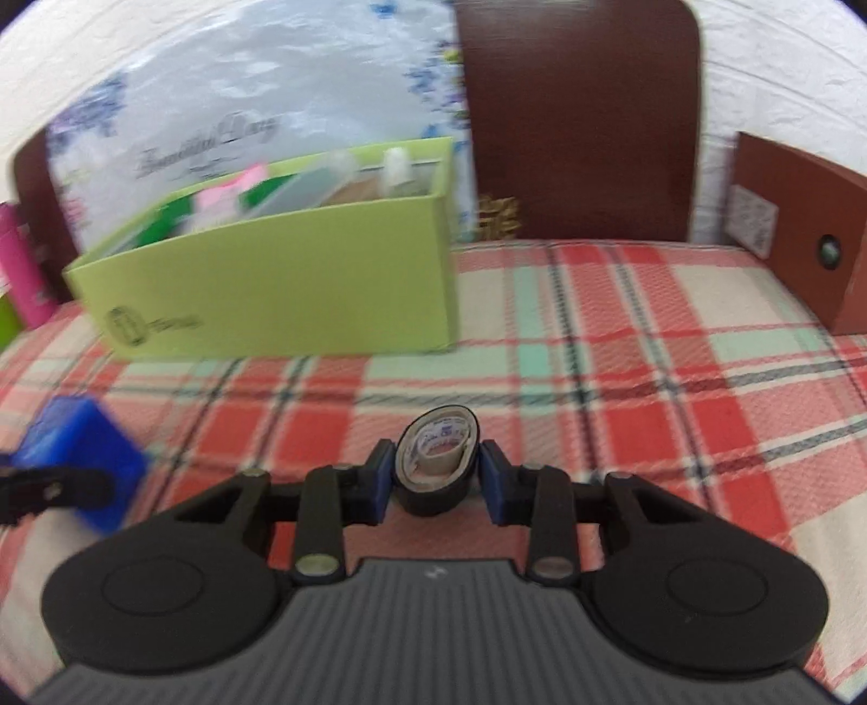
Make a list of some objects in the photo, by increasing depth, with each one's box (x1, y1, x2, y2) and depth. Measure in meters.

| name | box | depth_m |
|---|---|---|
| green box | [64, 138, 458, 359] | 0.189 |
| brown wooden chair | [455, 0, 701, 241] | 0.266 |
| white plastic bottle | [380, 147, 421, 198] | 0.295 |

